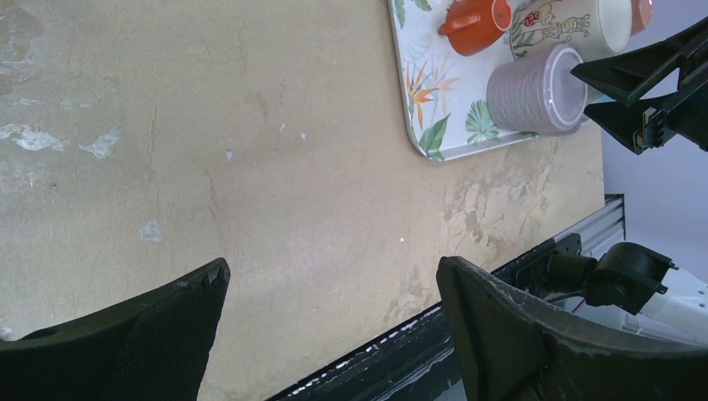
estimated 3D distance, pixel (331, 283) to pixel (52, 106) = 26.2 cm
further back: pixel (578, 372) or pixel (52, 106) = Pixel (52, 106)
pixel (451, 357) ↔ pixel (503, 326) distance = 40.6 cm
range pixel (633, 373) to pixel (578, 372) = 1.5 cm
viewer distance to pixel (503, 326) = 9.8 cm
